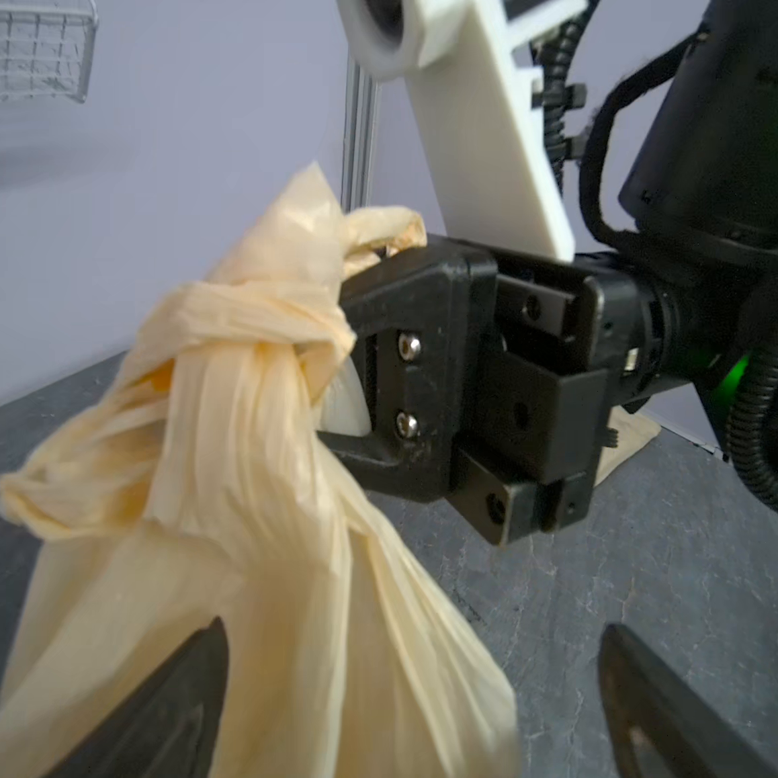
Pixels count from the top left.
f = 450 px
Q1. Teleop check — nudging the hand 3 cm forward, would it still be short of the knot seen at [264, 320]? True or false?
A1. false

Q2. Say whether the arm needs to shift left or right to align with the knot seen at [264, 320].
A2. left

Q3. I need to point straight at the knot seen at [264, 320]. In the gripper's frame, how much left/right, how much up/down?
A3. 2.2 cm to the left; 6.4 cm up

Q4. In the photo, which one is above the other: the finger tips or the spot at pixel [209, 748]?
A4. the finger tips

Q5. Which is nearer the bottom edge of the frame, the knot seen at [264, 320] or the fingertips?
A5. the fingertips

